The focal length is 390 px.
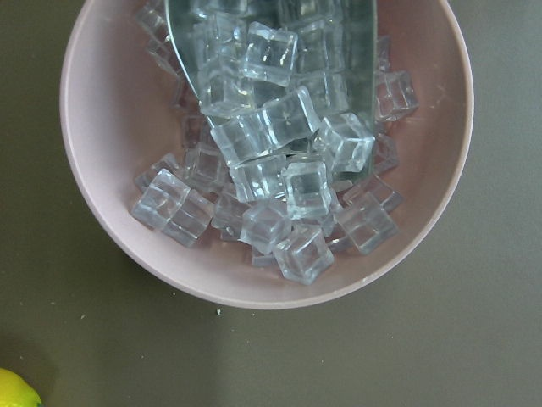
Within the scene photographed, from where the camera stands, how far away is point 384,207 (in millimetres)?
228

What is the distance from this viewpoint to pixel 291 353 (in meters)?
0.292

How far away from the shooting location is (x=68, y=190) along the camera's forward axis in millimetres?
287

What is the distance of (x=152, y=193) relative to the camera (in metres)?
0.220

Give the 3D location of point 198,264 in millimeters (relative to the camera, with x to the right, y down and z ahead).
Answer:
(-42, 35, 223)

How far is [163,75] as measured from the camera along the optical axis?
0.838 feet

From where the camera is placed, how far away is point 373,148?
20.0 centimetres

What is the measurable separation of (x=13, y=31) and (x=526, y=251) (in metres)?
0.414

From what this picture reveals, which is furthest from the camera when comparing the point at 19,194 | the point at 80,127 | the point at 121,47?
the point at 19,194

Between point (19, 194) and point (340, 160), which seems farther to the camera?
point (19, 194)

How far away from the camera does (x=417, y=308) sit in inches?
11.55

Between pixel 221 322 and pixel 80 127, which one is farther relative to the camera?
pixel 221 322

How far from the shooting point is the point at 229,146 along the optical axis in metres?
0.204

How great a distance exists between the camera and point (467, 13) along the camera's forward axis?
29.1cm

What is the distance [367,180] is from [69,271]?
22.2 centimetres

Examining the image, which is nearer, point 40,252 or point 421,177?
point 421,177

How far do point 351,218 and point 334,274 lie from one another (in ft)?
0.106

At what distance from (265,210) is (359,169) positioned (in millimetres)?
54

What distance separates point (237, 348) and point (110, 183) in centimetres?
15.6

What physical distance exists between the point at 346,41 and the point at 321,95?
32mm

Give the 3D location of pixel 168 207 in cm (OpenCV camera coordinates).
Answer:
(-5.9, 0.3, 22.2)

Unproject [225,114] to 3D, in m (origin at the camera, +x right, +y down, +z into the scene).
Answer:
(-0.024, -0.045, 0.202)

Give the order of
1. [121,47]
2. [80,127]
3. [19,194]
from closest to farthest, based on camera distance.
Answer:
[80,127] < [121,47] < [19,194]
